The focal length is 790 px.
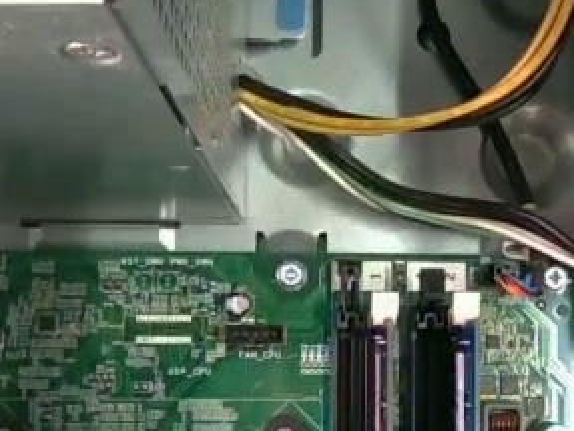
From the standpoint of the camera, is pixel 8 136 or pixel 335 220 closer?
pixel 8 136

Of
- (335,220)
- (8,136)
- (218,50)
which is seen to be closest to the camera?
(8,136)

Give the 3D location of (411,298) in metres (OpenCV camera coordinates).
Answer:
(0.034, 0.022, 0.212)

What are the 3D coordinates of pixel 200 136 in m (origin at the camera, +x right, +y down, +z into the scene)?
(-0.014, -0.013, 0.139)

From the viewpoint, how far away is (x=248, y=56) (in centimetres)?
23.6

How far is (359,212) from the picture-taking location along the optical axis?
8.95 inches

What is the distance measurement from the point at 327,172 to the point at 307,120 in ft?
0.057

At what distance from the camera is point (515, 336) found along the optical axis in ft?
0.693

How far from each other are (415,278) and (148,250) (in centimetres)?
7.4

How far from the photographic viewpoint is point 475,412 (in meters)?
0.188

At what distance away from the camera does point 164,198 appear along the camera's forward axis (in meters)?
0.186

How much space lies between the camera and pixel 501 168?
228 millimetres

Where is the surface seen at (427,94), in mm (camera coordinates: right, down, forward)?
(41, -34, 233)

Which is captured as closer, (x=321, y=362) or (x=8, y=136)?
(x=8, y=136)

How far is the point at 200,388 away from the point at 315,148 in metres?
0.071

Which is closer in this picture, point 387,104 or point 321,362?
point 321,362

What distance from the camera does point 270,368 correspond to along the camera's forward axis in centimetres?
21.2

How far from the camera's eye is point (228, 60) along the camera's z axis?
186 mm

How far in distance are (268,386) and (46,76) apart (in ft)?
0.426

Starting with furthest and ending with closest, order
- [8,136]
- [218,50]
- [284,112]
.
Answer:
[284,112]
[218,50]
[8,136]

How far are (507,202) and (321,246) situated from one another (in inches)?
2.07

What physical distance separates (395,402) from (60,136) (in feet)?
0.381

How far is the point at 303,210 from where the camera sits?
0.228 m
